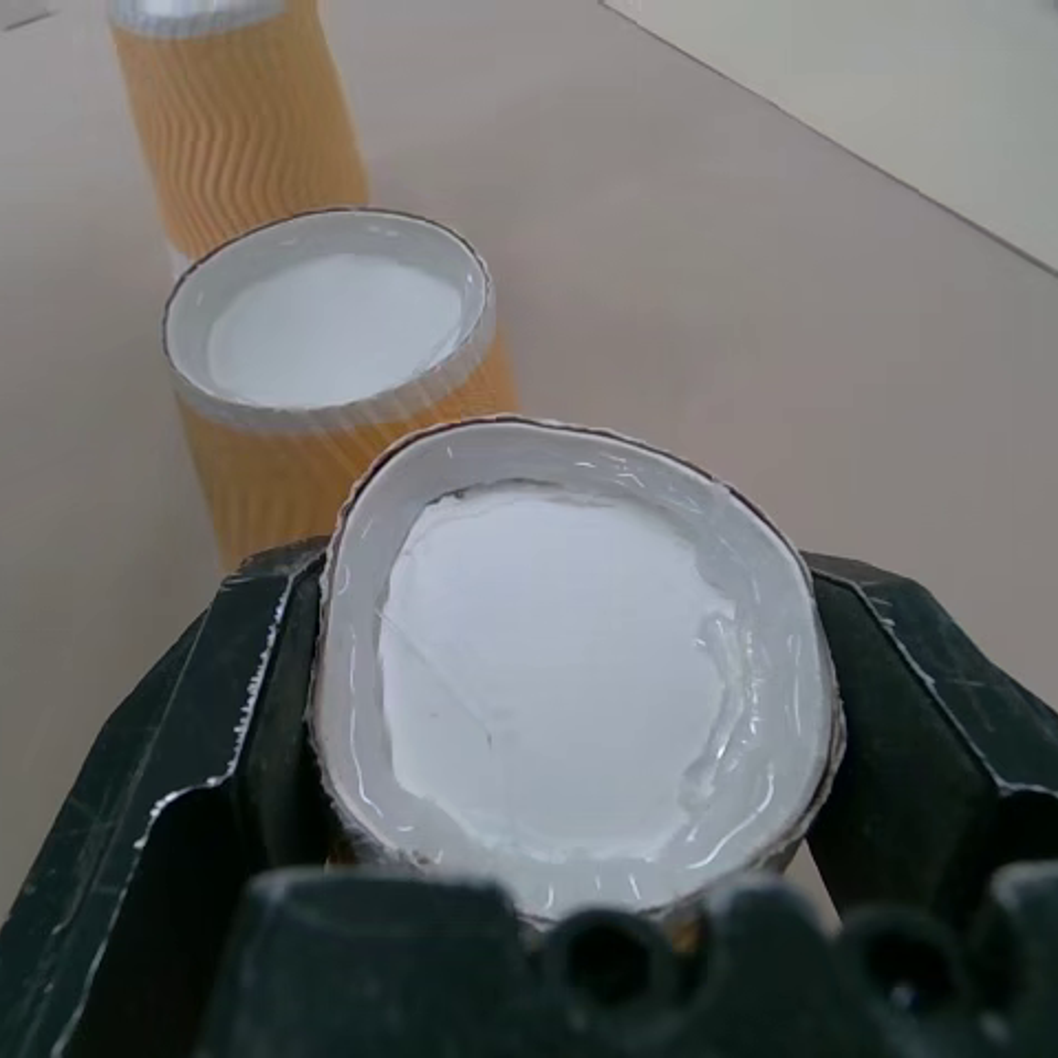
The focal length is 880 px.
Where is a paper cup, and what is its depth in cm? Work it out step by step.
Location: (576, 704)
Endpoints: (319, 650), (839, 704)
Apparent size = √((839 − 319)² + (704 − 650)²) = 523 px
True size ≈ 4.5 cm
Depth = focal length × true size / apparent size = 880 × 4.5 / 523 = 7.6 cm
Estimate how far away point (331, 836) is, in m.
0.07
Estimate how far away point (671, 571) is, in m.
0.09
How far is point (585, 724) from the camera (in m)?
0.07
